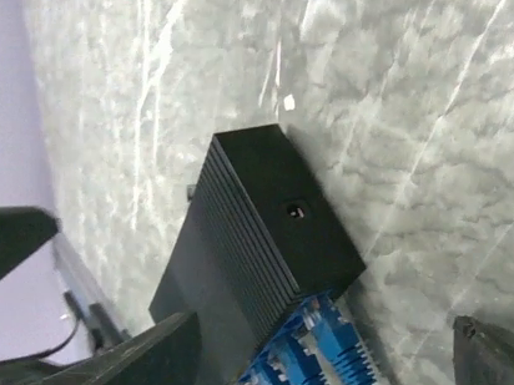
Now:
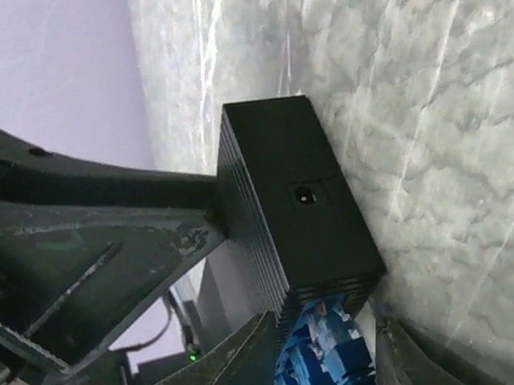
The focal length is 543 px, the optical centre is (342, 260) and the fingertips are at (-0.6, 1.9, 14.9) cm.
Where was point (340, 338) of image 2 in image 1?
[334, 324]
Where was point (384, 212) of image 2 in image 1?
[388, 202]
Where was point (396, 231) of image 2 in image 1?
[401, 217]
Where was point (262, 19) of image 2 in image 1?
[245, 27]
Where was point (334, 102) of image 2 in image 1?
[335, 108]
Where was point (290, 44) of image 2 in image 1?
[281, 53]
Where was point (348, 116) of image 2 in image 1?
[352, 120]
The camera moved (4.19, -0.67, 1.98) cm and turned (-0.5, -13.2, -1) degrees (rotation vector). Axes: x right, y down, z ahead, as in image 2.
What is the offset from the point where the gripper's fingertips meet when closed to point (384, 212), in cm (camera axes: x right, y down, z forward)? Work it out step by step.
In image 1: (388, 202)
Lens distortion: small
Without the rotation = (388, 202) rotated by (0.5, 13.2, 1) degrees = (520, 196)
Parallax in x = 520 - 384 = 136 px
Pixels from centre = 520 - 342 = 178 px
Depth = (focal length * move right - pixels from centre * move ahead) / parallax = (543 * 4.19 - 178 * 1.98) / 136 = (2275.17 - 352.44) / 136 = 1922.73 / 136 = 14.1 cm
Right of the camera = (x - centre x) * depth / focal length = (384 - 342) * 14.1 / 543 = 1.1 cm
Down from the camera = (y - centre y) * depth / focal length = (212 - 260) * 14.1 / 543 = -1.2 cm
Offset = (right, down, depth) - fingertips = (1.1, -1.2, 14.1) - (-0.6, 1.9, 14.9) = (1.7, -3.1, -0.8) cm
Between the fingers? no
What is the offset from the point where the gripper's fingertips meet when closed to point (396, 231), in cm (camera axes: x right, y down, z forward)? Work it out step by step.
In image 1: (401, 217)
Lens distortion: small
Without the rotation = (401, 217) rotated by (0.5, 13.2, 1) degrees = (534, 212)
Parallax in x = 534 - 396 = 138 px
Pixels from centre = 534 - 342 = 192 px
Depth = (focal length * move right - pixels from centre * move ahead) / parallax = (543 * 4.19 - 192 * 1.98) / 138 = (2275.17 - 380.16) / 138 = 1895.01 / 138 = 13.7 cm
Right of the camera = (x - centre x) * depth / focal length = (396 - 342) * 13.7 / 543 = 1.4 cm
Down from the camera = (y - centre y) * depth / focal length = (231 - 260) * 13.7 / 543 = -0.7 cm
Offset = (right, down, depth) - fingertips = (1.4, -0.7, 13.7) - (-0.6, 1.9, 14.9) = (2.0, -2.6, -1.2) cm
Between the fingers? no
